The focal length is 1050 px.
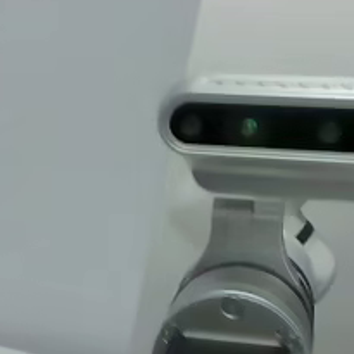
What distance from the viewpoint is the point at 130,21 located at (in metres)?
0.89

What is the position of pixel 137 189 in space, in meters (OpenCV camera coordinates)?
(-0.034, 0.010, 0.906)

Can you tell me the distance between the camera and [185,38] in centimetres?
89.2

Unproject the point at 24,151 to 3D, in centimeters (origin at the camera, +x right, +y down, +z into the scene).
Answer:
(-13.1, -2.3, 90.6)

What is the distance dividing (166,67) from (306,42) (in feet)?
3.13

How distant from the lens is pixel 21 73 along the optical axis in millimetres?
897

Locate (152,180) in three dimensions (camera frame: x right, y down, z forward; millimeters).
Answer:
(-20, 3, 905)

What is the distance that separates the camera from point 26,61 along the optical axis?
2.937 feet

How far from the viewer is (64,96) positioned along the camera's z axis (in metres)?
0.90

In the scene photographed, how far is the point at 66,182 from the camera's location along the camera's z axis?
0.91m

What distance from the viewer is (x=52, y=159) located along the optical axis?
2.974 ft

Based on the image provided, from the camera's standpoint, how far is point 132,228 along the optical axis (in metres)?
0.91

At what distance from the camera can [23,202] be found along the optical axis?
0.91m
